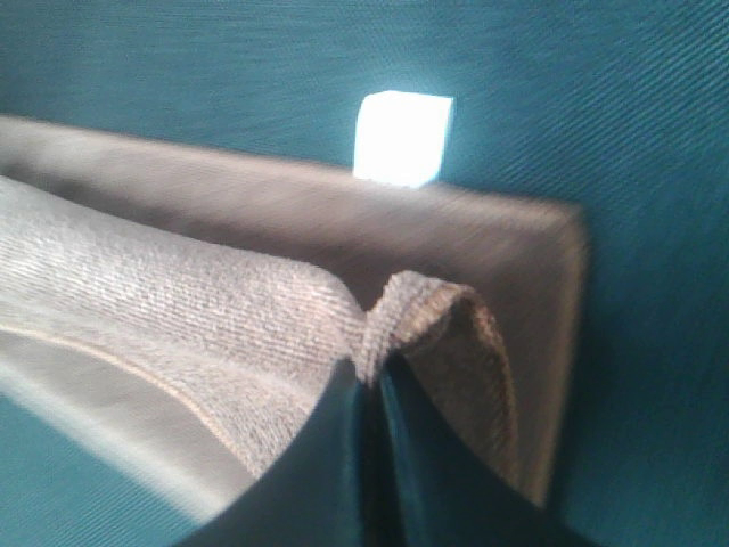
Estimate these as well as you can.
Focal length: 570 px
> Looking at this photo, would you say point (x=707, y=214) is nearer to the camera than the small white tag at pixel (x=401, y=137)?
yes
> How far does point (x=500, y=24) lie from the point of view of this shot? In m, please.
about 0.139 m
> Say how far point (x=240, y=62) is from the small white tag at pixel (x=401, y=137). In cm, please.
about 6.3 cm
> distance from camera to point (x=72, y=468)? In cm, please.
about 22.4 cm
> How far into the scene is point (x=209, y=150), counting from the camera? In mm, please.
about 188 mm
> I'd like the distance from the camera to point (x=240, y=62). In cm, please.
about 18.1 cm
